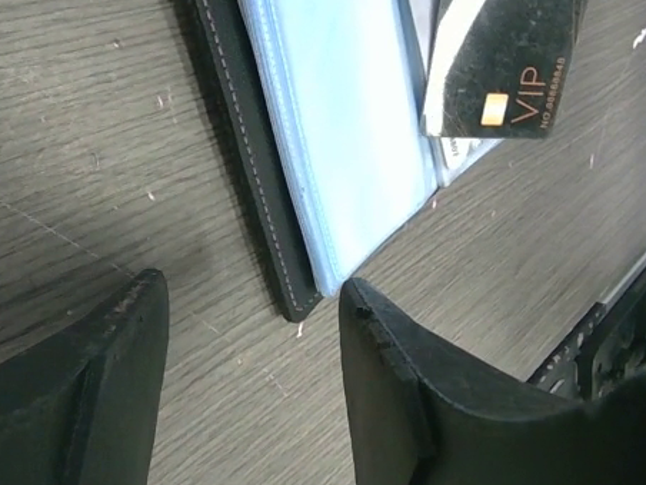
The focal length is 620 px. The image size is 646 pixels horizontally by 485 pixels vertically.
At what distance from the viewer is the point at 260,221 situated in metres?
0.165

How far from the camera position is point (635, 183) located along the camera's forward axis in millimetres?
420

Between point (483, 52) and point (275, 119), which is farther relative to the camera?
point (483, 52)

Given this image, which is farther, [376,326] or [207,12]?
[207,12]

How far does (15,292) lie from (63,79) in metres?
0.046

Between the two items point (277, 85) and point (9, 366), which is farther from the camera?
point (277, 85)

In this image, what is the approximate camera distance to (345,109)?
17.7cm

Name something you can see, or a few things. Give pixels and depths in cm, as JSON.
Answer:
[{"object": "dark VIP plastic card", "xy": [508, 23], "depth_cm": 20.6}]

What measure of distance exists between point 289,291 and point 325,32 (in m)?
0.073

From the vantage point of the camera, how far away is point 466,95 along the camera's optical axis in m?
0.214

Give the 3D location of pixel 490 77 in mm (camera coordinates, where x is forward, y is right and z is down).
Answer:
(214, 56, -56)

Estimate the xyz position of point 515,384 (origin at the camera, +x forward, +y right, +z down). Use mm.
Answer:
(86, 25, 19)

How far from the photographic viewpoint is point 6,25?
112 millimetres

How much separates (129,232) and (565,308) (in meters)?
0.289

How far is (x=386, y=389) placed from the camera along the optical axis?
94mm

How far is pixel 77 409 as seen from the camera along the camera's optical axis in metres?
0.075

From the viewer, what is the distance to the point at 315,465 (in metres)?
0.215

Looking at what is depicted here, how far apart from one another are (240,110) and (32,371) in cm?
8.7
